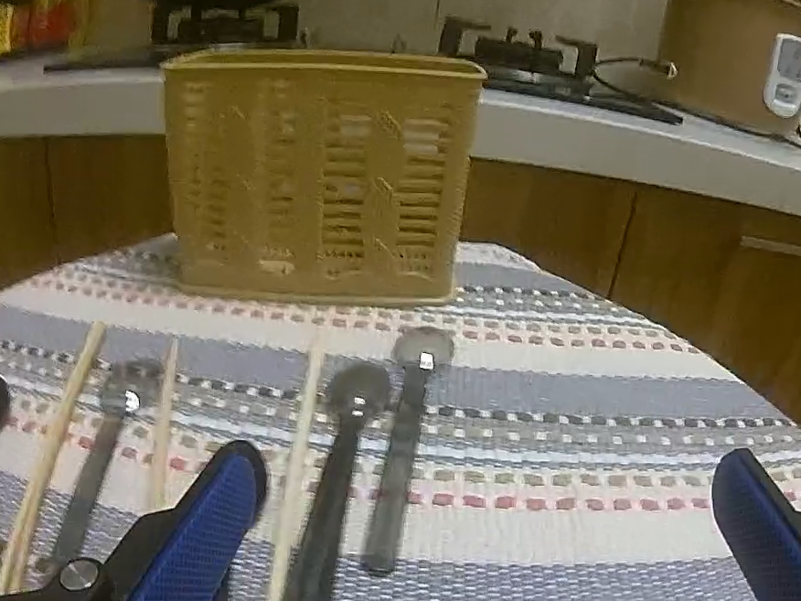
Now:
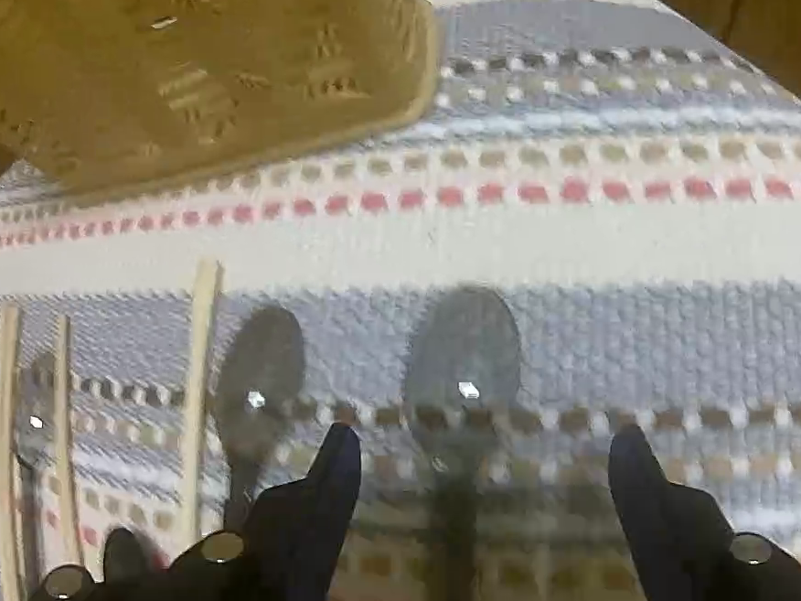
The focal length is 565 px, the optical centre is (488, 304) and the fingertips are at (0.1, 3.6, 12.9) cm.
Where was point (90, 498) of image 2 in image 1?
[187, 441]
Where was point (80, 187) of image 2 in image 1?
[194, 281]
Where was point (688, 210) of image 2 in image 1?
[592, 351]
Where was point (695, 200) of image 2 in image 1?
[597, 347]
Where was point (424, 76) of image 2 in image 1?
[451, 286]
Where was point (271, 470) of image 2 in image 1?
[366, 431]
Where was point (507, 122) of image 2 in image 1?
[497, 312]
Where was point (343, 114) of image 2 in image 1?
[411, 288]
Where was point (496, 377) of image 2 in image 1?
[504, 400]
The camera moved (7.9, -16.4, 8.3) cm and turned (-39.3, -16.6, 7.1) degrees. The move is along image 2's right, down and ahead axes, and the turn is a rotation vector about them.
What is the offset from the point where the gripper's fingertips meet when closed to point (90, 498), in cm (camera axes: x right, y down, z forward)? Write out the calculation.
Same point in image 1: (187, 441)
Lens distortion: significant, but it mostly cancels in the depth
Without the rotation = (187, 441) rotated by (39.3, 16.6, -7.1) degrees = (361, 64)
Parallax in y = 64 - 498 = -434 px
Pixels from centre = 64 - 304 = -240 px
Depth = (focal length * move down - pixels from centre * move ahead) / parallax = (565 * (-16.4) - (-240) * 8.3) / (-434) = (-9266 - (-1992)) / (-434) = -7274 / (-434) = 16.8 cm
Right of the camera ~ -15.3 cm
Down from the camera ~ 7.5 cm
Offset = (right, down, depth) - fingertips = (-15.3, 7.5, 16.8) - (0.1, 3.6, 12.9) = (-15.4, 3.9, 3.9) cm
Between the fingers? no
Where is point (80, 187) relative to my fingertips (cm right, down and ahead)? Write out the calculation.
Same point in image 1: (194, 281)
Lens distortion: too large to triangulate
Estimated depth ~ 19.9 cm
Right of the camera ~ -18.2 cm
Down from the camera ~ -5.2 cm
Offset = (right, down, depth) - fingertips = (-18.2, -5.2, 19.9) - (0.1, 3.6, 12.9) = (-18.3, -8.8, 7.0) cm
Between the fingers? no
